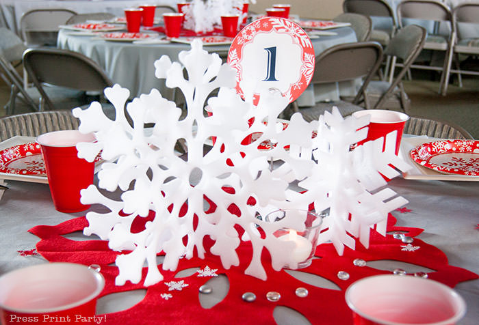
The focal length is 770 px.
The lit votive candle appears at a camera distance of 0.977 m.
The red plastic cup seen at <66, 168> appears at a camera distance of 1.097 m.
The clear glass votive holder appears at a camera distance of 0.983 m.
